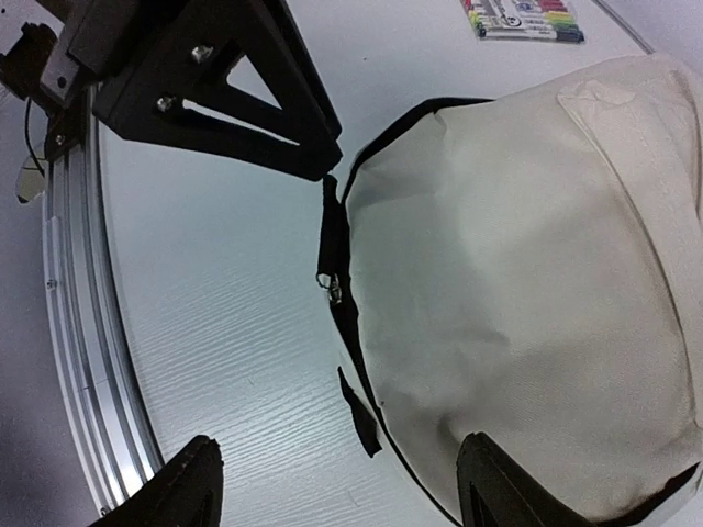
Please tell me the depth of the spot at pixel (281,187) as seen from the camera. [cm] The spot at pixel (281,187) sits about 33.5 cm away.
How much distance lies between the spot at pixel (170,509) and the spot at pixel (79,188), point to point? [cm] Close to 42.9 cm.
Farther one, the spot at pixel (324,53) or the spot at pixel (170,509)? The spot at pixel (324,53).
